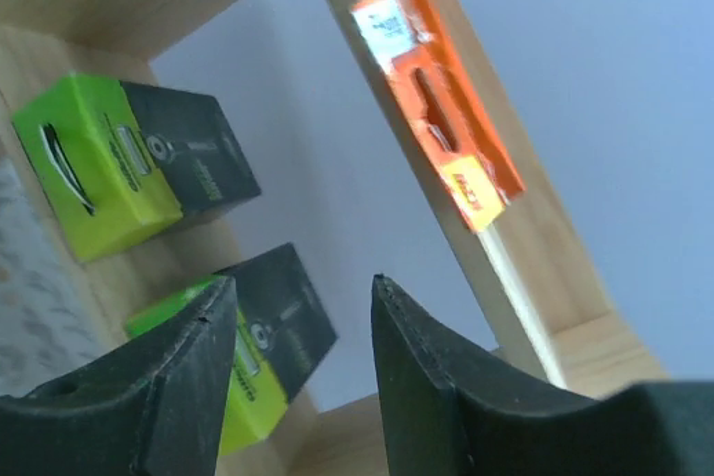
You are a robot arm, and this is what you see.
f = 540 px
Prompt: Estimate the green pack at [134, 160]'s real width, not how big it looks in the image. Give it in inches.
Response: 4.0

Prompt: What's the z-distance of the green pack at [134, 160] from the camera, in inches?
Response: 13.0

